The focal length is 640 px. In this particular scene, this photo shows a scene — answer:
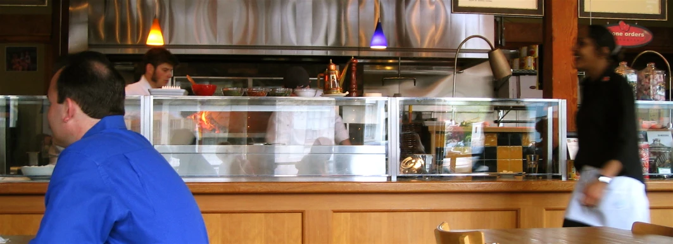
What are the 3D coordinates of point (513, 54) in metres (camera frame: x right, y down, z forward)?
(2.23, -0.85, 8.03)

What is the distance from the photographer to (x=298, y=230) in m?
3.47

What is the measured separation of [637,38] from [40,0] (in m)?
4.00

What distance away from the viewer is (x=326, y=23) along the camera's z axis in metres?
6.46

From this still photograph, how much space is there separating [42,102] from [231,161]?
42.5 inches

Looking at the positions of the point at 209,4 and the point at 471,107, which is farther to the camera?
the point at 209,4

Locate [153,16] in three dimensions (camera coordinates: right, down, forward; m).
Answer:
(-1.79, -1.03, 6.26)

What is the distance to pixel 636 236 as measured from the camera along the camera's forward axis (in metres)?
2.33

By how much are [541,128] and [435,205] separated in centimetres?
84

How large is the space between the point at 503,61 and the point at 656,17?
119 cm

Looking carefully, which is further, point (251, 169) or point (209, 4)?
point (209, 4)

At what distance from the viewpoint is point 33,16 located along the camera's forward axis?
26.7 feet

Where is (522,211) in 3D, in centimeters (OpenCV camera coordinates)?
(104, 51, 360)

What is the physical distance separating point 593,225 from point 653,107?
1618 millimetres

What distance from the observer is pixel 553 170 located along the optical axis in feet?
12.5

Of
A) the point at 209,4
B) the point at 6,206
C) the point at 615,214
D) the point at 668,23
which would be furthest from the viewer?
the point at 668,23

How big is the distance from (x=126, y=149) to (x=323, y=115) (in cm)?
235

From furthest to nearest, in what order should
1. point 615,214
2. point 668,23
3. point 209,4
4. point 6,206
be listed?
point 668,23
point 209,4
point 6,206
point 615,214

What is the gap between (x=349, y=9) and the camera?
6.50 meters

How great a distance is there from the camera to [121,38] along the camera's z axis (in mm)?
6227

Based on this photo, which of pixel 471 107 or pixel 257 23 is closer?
pixel 471 107

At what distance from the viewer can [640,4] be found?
4.39 m

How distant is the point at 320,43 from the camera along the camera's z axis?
21.1 feet
